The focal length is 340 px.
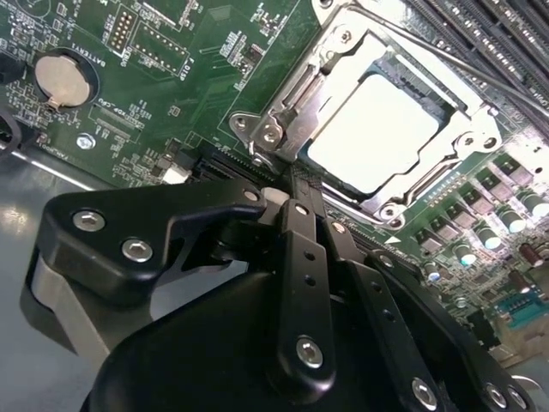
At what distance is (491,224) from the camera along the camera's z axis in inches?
6.98

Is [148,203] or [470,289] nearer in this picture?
[148,203]

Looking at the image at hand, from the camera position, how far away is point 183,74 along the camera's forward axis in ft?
0.442

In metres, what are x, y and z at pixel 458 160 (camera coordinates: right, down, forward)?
(0.083, -0.019, 0.151)

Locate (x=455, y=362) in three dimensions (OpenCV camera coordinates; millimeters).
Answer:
(48, 42, 88)

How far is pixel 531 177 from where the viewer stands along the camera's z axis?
153 mm

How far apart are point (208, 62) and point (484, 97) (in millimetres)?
113

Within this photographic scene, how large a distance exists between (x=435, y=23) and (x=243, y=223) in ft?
0.326

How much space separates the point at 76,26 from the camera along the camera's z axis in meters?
0.125

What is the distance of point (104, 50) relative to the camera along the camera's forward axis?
130 mm

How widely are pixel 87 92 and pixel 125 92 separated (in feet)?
0.047

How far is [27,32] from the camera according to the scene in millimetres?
126

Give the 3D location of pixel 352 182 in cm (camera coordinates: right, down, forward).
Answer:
(3.6, -1.0, 15.4)

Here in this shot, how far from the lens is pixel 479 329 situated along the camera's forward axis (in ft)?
0.707

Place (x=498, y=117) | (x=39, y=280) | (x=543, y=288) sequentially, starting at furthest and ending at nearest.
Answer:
1. (x=543, y=288)
2. (x=498, y=117)
3. (x=39, y=280)

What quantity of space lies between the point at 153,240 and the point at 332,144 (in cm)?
9.0

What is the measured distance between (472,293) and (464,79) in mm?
140

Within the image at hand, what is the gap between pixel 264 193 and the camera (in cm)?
13.3

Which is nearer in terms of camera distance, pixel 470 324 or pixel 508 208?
pixel 508 208

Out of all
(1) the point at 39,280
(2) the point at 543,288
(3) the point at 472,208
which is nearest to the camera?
(1) the point at 39,280

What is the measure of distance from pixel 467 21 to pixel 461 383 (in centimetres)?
11.8

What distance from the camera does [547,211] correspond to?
162 mm

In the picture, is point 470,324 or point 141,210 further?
point 470,324
